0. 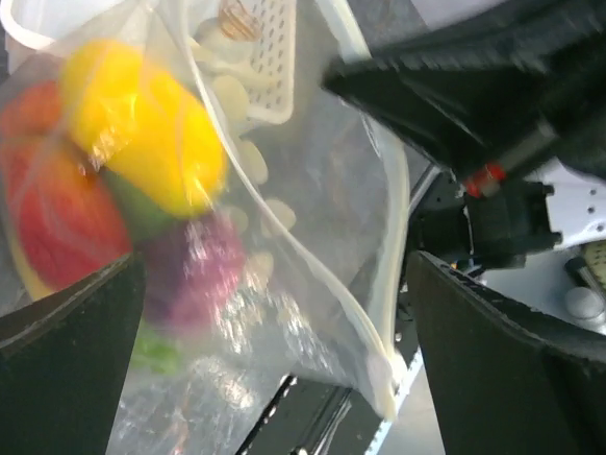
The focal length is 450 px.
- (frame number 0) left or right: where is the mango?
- left
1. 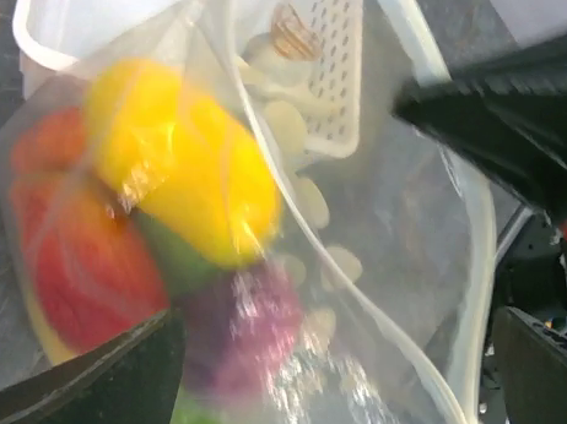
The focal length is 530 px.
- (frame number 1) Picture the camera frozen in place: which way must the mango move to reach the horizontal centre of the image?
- right
